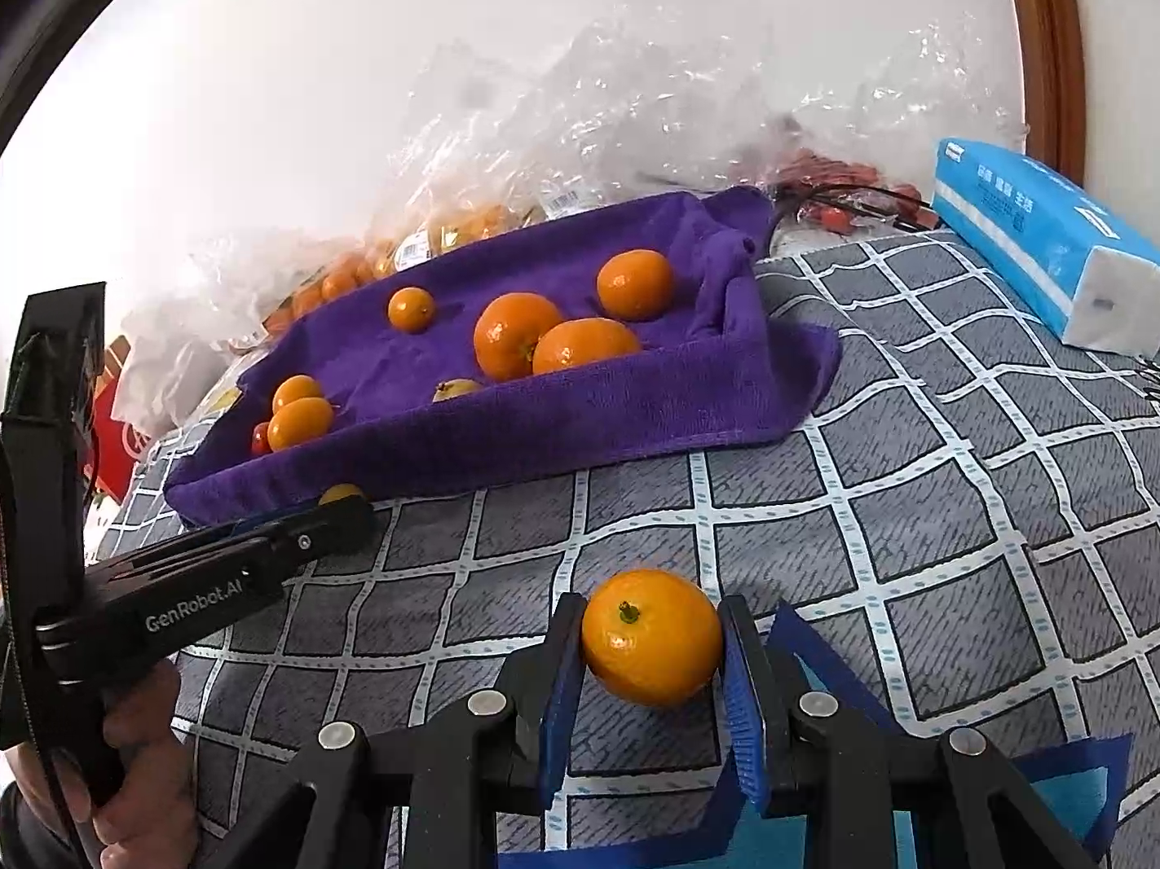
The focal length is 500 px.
Input: Would you mind estimating how wide the mandarin is?
1: 29 mm 2: 43 mm
Output: 1: 29 mm
Input: how far is the blue tissue pack @ (1042, 241) from the mandarin @ (650, 636) in real life
1: 95 mm 2: 151 mm 3: 240 mm 4: 380 mm
Output: 3: 240 mm
Input: I want the one farther from the camera, the mandarin or the yellow-green fruit.
1: the mandarin 2: the yellow-green fruit
Output: 2: the yellow-green fruit
